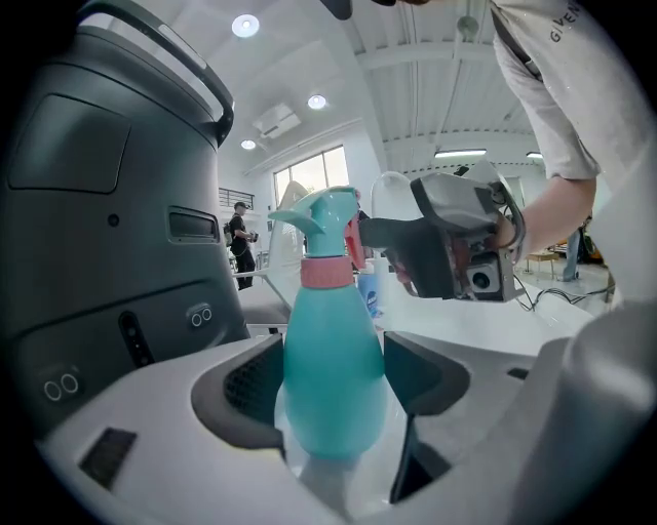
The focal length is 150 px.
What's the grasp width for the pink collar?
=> approx. 0.8 in
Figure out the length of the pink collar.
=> approx. 1.3 in
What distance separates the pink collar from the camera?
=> approx. 3.8 in
